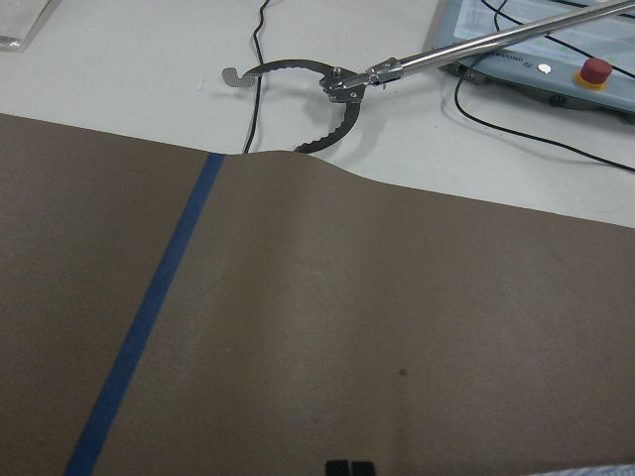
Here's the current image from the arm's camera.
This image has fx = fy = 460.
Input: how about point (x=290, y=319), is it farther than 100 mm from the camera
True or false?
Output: True
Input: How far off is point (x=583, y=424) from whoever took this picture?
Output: 20.0 cm
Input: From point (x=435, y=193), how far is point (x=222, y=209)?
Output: 12.6 cm
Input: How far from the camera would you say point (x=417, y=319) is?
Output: 22.5 cm
